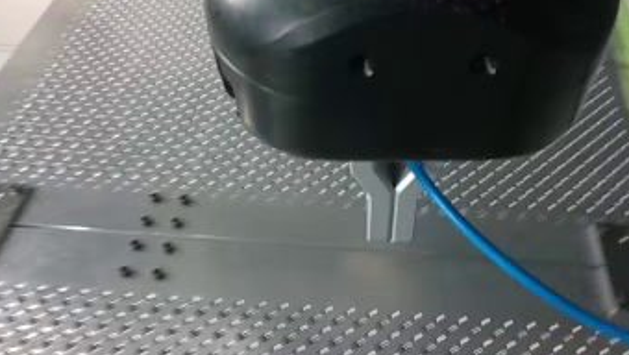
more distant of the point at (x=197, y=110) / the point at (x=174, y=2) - The point at (x=174, y=2).
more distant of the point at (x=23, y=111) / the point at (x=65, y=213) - The point at (x=23, y=111).
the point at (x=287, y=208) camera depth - 23.0 inches.
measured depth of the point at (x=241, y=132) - 26.2 inches.
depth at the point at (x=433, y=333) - 18.9 inches.
